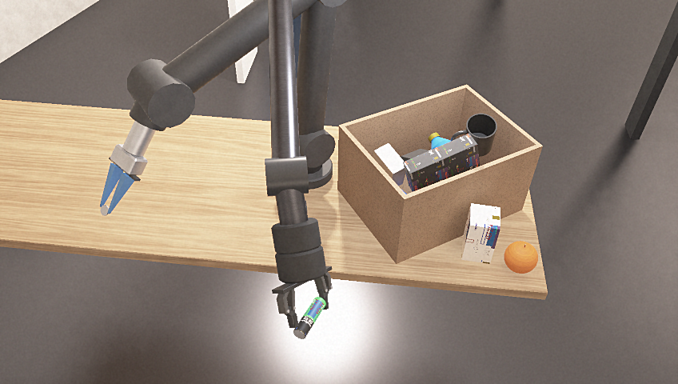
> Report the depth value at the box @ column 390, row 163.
roughly 1.46 metres
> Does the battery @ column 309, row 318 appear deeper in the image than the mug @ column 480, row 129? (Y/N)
N
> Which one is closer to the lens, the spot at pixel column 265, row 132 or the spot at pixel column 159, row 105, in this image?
the spot at pixel column 159, row 105
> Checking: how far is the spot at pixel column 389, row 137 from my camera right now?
roughly 1.60 metres
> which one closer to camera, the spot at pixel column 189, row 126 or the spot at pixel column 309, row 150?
the spot at pixel column 309, row 150
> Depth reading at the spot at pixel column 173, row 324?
roughly 2.14 metres
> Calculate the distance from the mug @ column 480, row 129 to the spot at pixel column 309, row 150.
roughly 0.45 metres
